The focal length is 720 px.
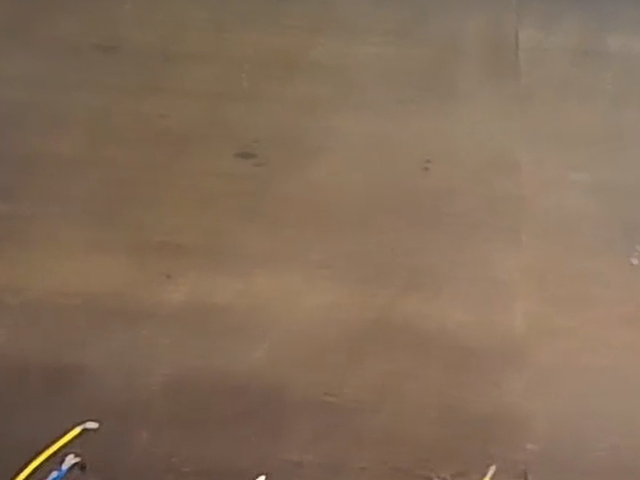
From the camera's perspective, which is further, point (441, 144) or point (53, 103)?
point (53, 103)

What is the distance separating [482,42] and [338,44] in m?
0.20

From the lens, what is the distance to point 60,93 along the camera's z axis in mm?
998

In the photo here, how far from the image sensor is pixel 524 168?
855 mm

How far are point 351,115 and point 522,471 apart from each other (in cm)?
47.8

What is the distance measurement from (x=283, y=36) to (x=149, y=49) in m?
0.20

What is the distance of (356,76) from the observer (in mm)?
970

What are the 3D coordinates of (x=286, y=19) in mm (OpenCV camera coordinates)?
(-50, -335, 1084)

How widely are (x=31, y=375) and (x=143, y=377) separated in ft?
0.35

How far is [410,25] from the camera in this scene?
3.380 ft

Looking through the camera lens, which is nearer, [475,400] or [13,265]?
[475,400]

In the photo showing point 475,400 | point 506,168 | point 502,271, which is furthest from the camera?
point 506,168

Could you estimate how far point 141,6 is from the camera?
1131 millimetres

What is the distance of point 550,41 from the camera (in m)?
1.02

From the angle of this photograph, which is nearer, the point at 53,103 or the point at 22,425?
the point at 22,425

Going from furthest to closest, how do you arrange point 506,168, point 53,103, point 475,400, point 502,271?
point 53,103, point 506,168, point 502,271, point 475,400

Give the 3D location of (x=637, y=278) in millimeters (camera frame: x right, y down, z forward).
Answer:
(342, 41, 771)

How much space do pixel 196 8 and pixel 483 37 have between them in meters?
0.45

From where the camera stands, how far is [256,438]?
2.293ft

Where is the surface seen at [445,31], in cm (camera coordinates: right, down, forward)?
(18.0, -29.9, 101.6)

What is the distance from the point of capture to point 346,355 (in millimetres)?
747

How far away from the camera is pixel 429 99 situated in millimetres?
934

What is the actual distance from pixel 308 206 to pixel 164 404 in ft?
0.92
